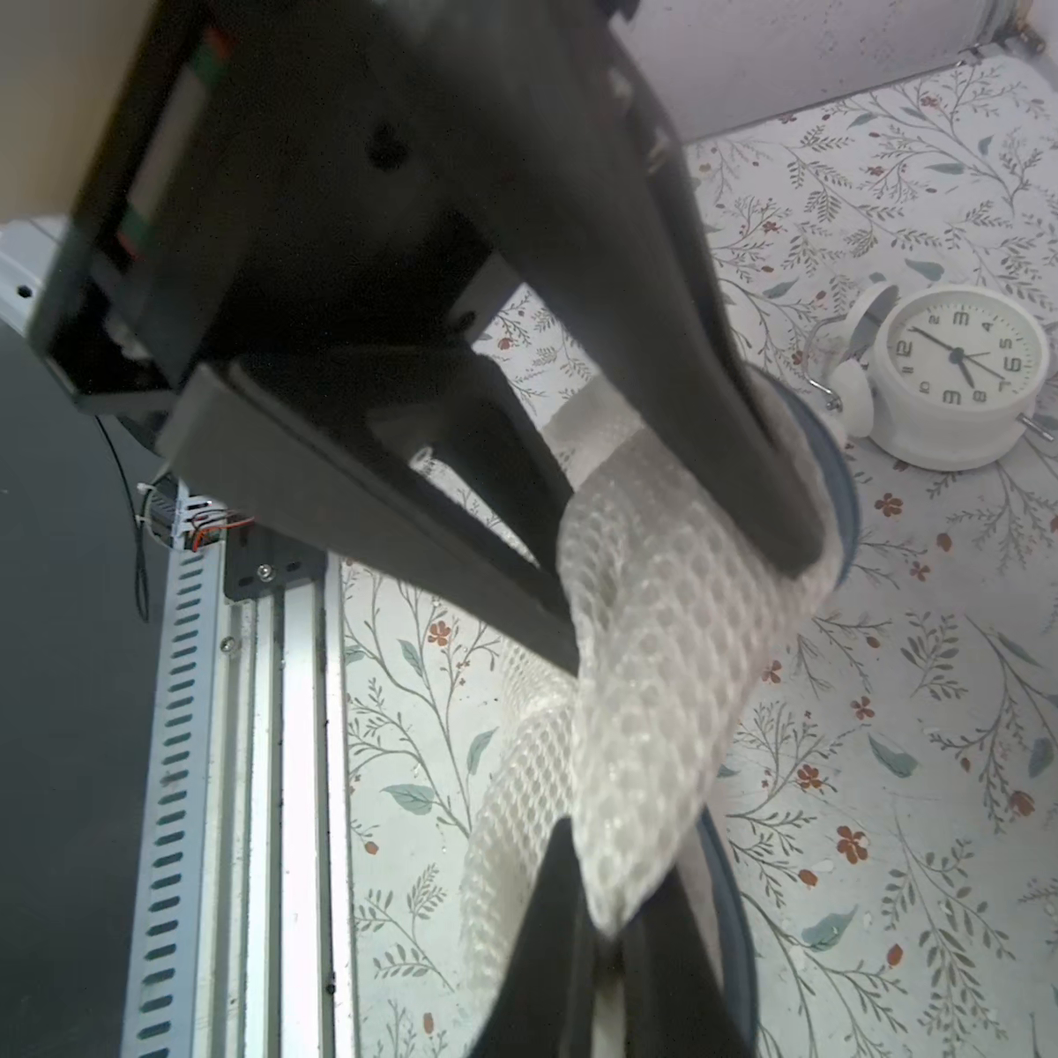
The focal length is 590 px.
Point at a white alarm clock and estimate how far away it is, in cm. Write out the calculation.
Pixel: (951, 346)
Edge pixels: (913, 465), (961, 286)
Span in pixels = √((961 − 913)² + (465 − 286)²) = 185 px
Physical span ≈ 12.2 cm
Distance from the camera = focal length × physical span ÷ span in pixels = 590 × 12.2 ÷ 185 = 38.9 cm
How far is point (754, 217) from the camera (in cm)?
53.3
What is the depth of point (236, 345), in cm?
8.8
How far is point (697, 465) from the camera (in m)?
0.09
